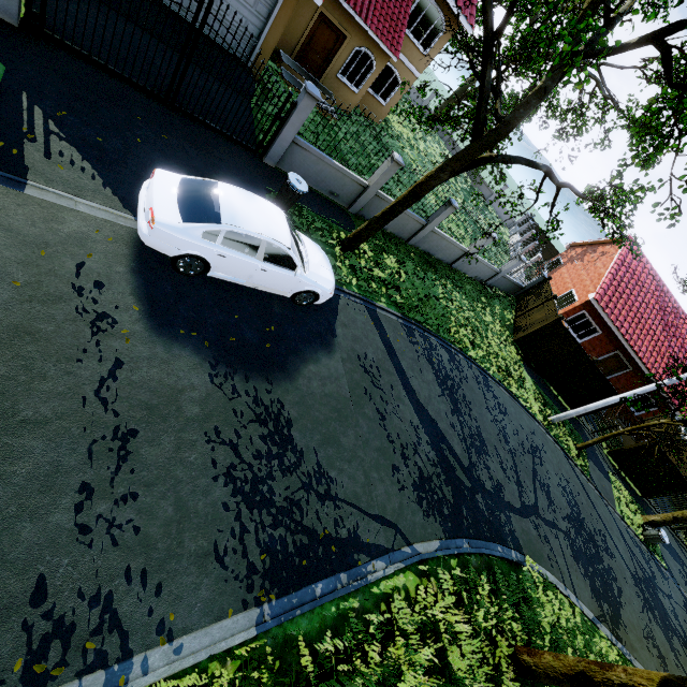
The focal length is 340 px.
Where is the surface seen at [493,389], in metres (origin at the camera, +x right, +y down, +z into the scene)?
(6.20, 1.89, 14.21)

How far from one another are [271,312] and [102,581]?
5.34m

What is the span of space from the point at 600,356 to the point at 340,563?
2411 cm

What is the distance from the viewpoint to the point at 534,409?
16.1m

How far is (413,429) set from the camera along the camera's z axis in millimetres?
9312

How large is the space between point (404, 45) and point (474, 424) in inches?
754

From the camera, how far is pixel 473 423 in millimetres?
11688

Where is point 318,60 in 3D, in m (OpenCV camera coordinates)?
(-1.15, -12.94, 15.72)

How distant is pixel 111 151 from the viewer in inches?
275

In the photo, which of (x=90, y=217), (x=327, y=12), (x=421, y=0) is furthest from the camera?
(x=421, y=0)

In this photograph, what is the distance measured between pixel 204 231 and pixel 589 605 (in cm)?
1549

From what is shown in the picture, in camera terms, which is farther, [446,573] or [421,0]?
[421,0]

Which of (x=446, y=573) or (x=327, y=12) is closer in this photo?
(x=446, y=573)

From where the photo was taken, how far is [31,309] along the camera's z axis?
4836 millimetres

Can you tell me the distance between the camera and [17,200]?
5.44 metres

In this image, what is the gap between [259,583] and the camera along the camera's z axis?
5.09m

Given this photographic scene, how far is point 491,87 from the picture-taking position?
9203 millimetres

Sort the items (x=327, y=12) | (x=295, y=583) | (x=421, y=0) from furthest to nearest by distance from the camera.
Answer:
(x=421, y=0) → (x=327, y=12) → (x=295, y=583)

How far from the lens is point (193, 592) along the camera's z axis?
453cm

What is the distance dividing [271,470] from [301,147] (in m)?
9.48

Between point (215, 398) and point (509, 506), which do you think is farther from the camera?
point (509, 506)

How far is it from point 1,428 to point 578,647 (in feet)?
45.2

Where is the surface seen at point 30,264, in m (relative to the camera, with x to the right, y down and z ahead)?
(-4.65, -1.17, 5.11)
